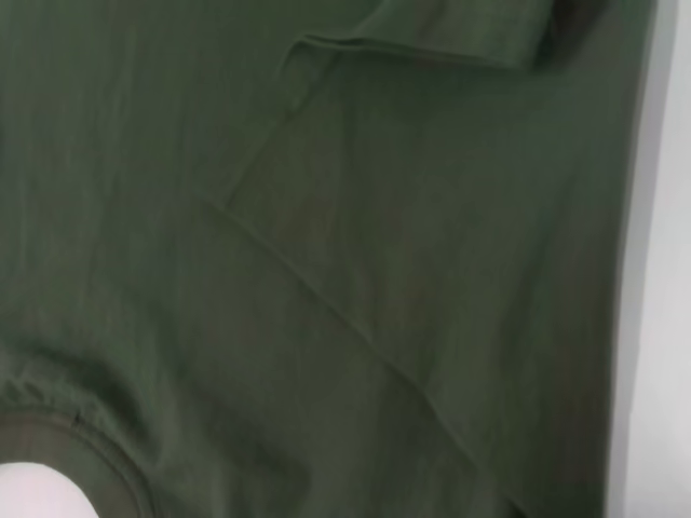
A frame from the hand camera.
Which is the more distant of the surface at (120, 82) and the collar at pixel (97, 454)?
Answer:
surface at (120, 82)
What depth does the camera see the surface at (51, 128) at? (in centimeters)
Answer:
37.0
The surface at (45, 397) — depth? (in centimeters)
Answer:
32.3
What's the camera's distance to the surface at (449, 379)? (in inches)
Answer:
8.7
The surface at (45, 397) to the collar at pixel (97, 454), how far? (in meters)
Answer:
0.047
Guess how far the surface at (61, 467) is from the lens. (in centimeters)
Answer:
31.0
